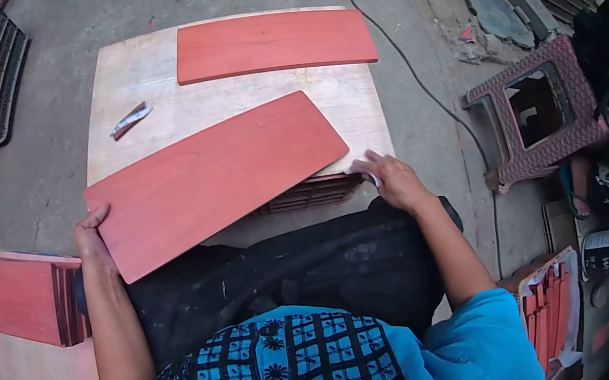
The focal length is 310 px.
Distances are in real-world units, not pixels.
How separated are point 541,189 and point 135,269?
4.568 feet

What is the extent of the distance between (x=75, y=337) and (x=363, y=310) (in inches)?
20.06

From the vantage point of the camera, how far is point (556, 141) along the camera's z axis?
61.8cm

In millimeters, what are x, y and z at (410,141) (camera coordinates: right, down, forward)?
(337, -150, 926)

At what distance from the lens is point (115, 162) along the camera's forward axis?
0.515m

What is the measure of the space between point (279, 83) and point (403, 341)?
1.629 feet

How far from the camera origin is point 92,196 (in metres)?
0.349

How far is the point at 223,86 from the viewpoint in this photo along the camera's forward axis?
558 mm

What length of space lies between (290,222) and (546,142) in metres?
0.778

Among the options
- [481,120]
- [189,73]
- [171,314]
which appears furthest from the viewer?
[481,120]

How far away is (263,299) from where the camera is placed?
1.389 feet

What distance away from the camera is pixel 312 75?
58.5cm

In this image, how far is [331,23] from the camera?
58.4 centimetres

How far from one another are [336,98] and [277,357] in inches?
18.67

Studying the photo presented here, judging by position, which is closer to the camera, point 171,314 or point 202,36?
point 171,314

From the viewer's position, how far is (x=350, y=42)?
0.574 meters

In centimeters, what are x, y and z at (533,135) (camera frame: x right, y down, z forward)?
(93.0, -21.2, 96.3)

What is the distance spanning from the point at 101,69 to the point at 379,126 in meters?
0.631

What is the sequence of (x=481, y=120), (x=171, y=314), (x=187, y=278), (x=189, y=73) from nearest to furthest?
(x=171, y=314), (x=187, y=278), (x=189, y=73), (x=481, y=120)

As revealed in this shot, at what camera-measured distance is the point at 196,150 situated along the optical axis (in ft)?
1.423

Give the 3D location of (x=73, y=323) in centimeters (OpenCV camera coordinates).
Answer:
(-40.5, 24.6, 39.3)

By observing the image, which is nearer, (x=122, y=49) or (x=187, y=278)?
(x=187, y=278)
